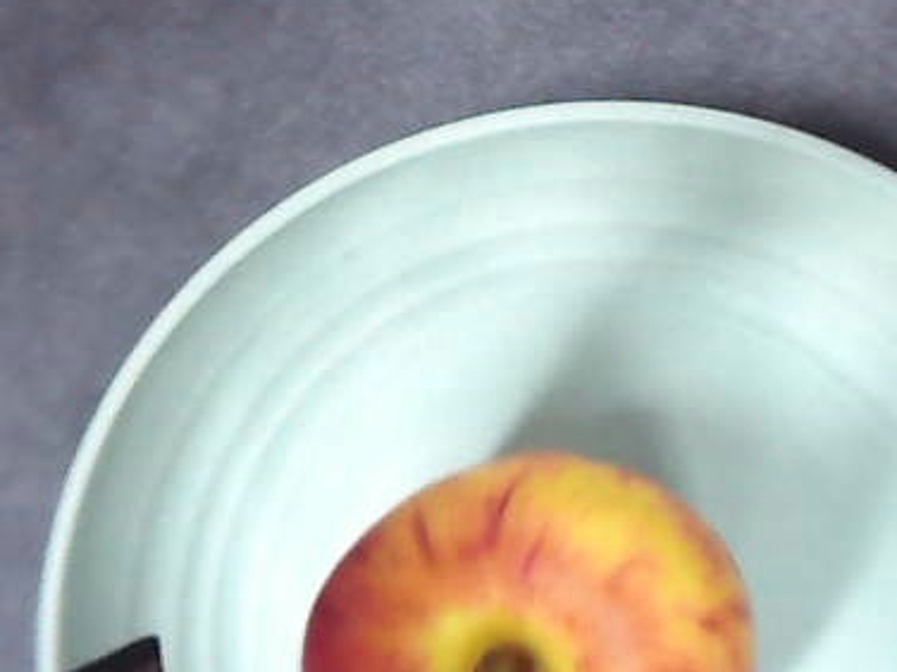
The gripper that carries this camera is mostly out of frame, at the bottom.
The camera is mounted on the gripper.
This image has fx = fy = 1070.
- left/right distance from the fingertips to the plate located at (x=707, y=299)
In millimeters, please. A rough figure will do. Answer in a sentence.
- The lateral move that lines the hand up with the plate is 29 mm right.
- How far laterally do the gripper fingers have to travel to be aligned with the apple? In millimeters, please. A rough figure will do. Answer in a sentence.
- To line the gripper up with the apple, it needs to move 4 mm left.
- Teleop check — nudging the hand 110 mm forward, would it still be short of the plate?
- No
- Robot, how far forward along the gripper's pointing direction is the apple from your fingertips? In millimeters, please. A rough figure will do. Answer in a sentence.
- The apple lies ahead of the gripper tips, along the gripper axis, by 13 mm.
